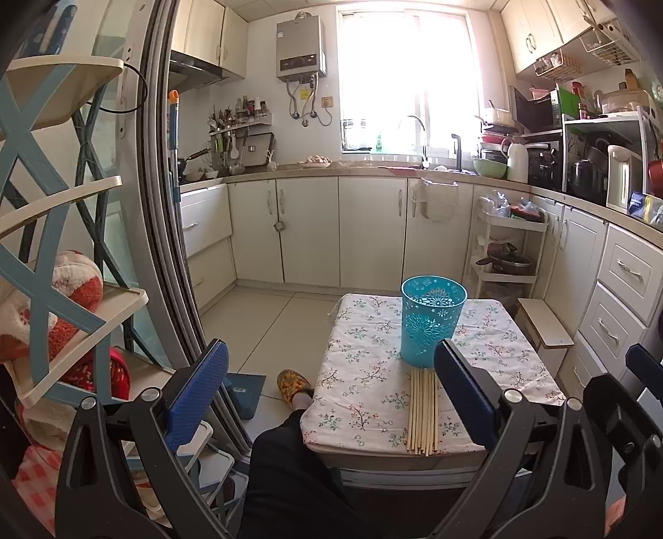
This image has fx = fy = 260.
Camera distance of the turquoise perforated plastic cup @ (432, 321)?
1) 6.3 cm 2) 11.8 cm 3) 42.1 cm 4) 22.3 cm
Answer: 3
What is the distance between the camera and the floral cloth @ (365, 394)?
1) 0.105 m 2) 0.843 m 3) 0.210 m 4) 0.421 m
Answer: 4
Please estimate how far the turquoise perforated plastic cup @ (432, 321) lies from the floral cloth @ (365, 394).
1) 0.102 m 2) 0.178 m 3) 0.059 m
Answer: 2
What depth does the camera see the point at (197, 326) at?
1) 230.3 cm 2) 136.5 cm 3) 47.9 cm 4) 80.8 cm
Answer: 3
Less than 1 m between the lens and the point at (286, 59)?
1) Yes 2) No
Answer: 2
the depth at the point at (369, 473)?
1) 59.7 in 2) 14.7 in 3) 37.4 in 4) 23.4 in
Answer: 4
